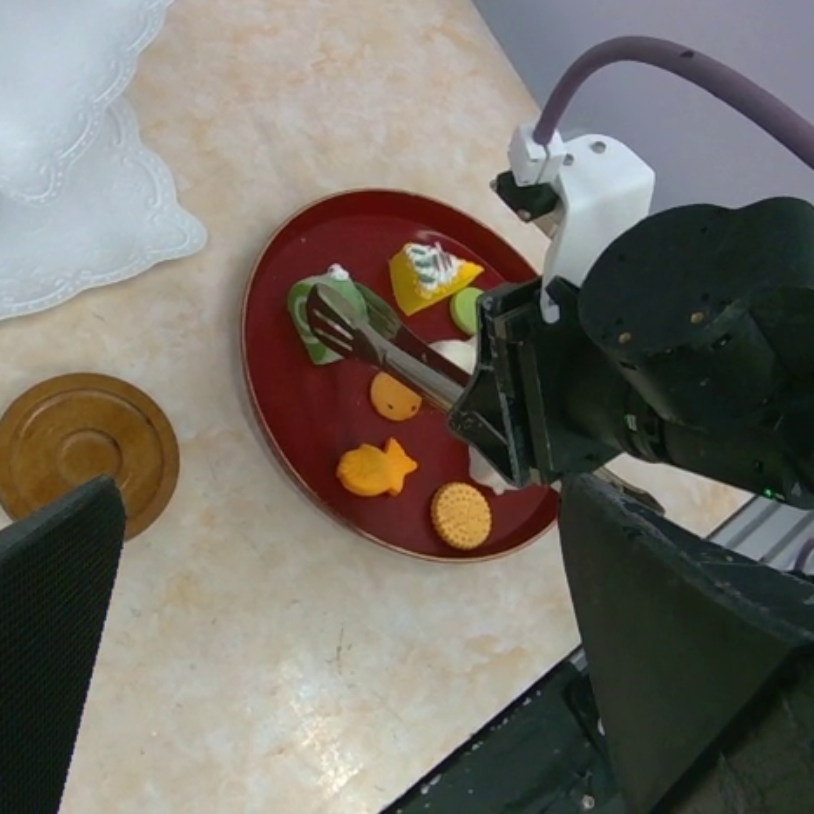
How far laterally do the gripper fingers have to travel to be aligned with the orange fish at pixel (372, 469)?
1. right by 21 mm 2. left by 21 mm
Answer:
1.
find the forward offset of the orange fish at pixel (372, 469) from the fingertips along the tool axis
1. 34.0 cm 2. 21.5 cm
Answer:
2.
